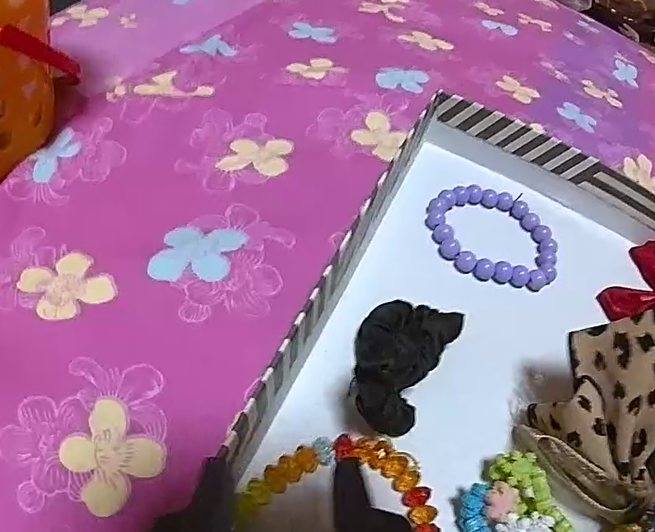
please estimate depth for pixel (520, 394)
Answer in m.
0.19 m

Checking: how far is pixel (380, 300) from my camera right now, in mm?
208 mm

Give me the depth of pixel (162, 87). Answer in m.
0.29 m

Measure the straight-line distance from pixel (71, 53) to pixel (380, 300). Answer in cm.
30 cm

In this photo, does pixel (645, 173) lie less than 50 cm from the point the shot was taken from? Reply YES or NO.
YES

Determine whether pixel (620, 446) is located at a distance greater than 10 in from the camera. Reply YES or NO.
NO

